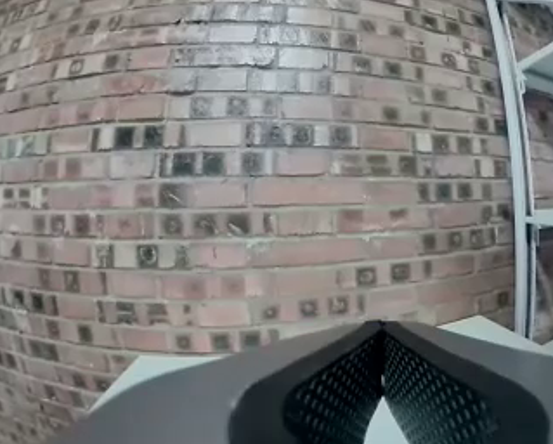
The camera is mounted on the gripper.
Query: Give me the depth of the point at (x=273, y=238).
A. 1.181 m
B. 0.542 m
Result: B. 0.542 m
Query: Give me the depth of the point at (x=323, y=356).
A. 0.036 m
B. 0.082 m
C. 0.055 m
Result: B. 0.082 m
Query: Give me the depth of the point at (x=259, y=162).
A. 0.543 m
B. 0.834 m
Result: A. 0.543 m
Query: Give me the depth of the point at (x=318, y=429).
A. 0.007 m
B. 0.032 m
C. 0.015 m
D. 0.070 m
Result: D. 0.070 m
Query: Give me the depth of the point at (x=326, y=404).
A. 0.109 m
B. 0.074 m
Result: B. 0.074 m
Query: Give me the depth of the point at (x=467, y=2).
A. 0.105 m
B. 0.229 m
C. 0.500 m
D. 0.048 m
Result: C. 0.500 m
